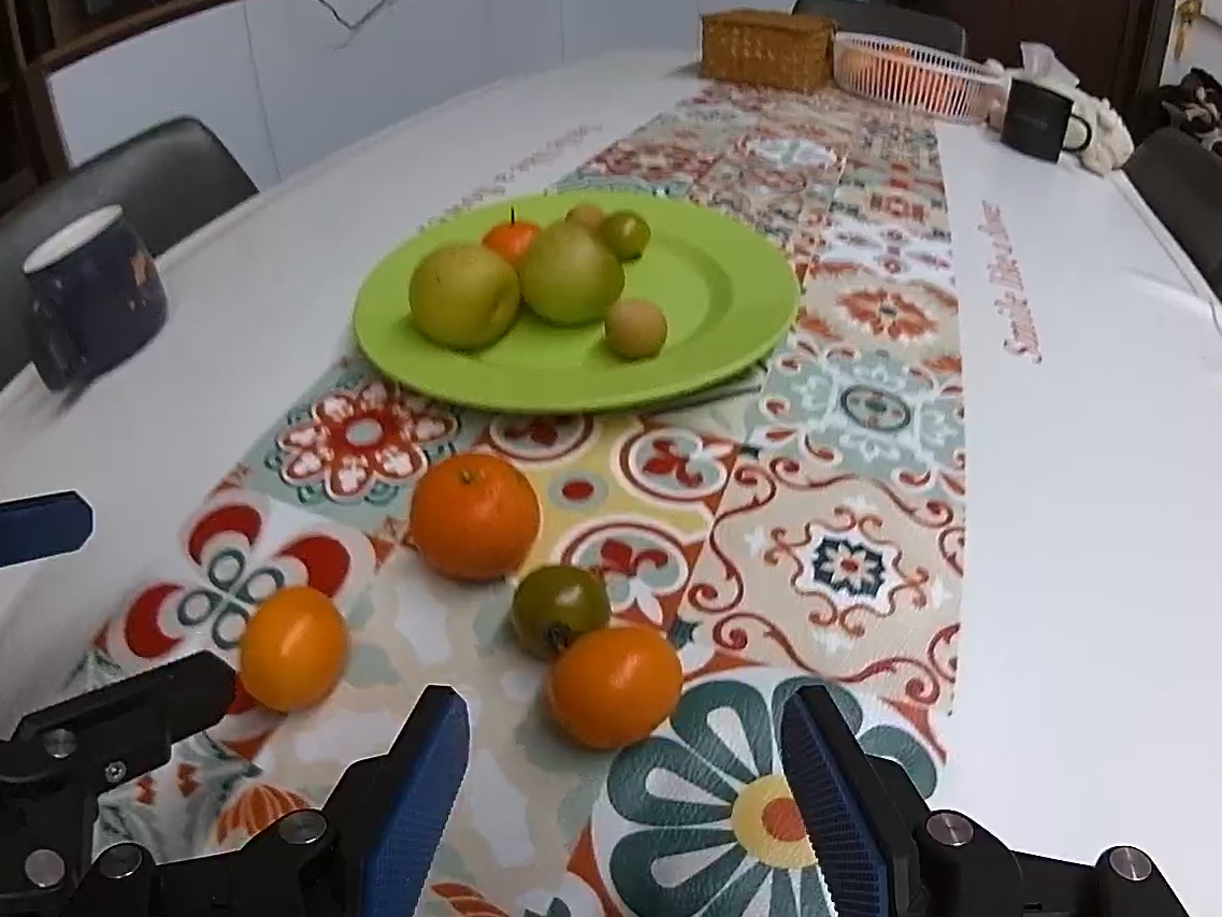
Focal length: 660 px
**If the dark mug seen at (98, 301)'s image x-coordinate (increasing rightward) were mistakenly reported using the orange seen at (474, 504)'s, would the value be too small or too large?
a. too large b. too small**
a

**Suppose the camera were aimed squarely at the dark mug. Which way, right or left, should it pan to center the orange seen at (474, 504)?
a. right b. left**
a

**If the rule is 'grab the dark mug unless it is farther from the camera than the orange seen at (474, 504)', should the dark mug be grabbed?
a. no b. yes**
a

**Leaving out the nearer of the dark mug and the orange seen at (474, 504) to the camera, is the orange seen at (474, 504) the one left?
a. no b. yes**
a

